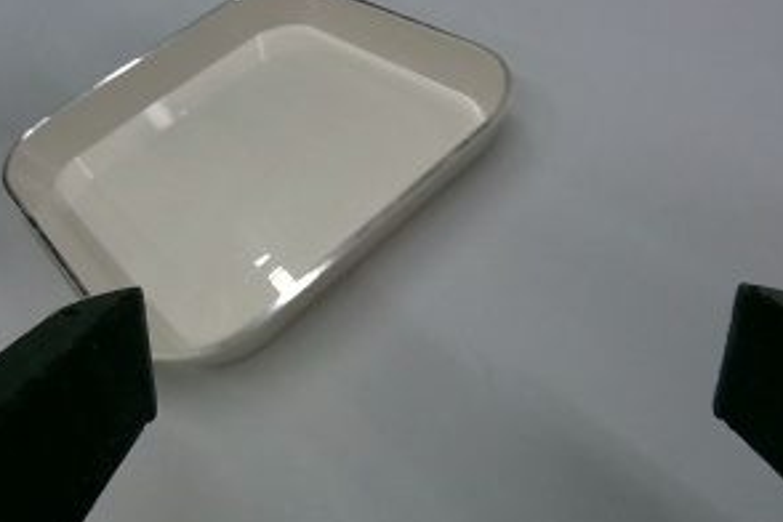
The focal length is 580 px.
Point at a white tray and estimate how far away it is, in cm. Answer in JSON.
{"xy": [222, 177], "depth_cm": 21.2}
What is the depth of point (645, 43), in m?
0.21
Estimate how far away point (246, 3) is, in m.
0.26
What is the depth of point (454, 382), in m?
0.15
